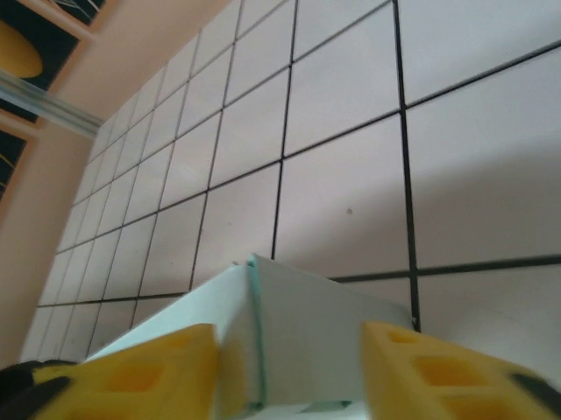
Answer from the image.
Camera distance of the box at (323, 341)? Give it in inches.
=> 4.1 inches
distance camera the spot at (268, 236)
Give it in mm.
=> 254 millimetres
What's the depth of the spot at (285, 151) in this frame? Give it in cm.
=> 27.4 centimetres
